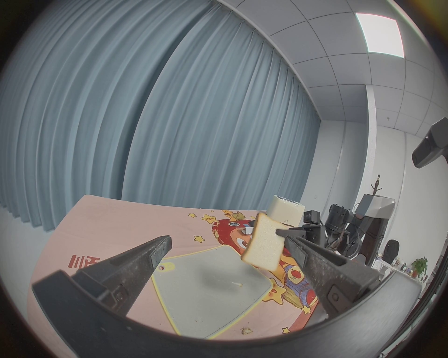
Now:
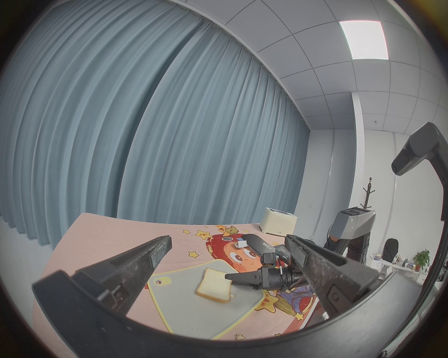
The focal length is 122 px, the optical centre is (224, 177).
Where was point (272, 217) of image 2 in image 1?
[280, 204]
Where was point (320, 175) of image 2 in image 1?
[329, 167]
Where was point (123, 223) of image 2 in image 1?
[127, 204]
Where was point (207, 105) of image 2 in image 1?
[216, 87]
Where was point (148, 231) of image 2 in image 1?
[151, 213]
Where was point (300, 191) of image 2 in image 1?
[307, 182]
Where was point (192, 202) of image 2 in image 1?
[198, 186]
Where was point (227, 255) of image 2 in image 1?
[233, 241]
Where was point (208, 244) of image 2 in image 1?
[214, 228]
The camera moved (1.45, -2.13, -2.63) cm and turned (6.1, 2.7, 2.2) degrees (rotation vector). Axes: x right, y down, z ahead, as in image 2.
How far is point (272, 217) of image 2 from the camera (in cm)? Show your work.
Same point in image 1: (280, 204)
Lens distortion: too large to triangulate
Depth ≈ 74.4 cm
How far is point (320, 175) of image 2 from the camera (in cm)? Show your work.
Same point in image 1: (329, 167)
Lens distortion: too large to triangulate
Depth ≈ 235.3 cm
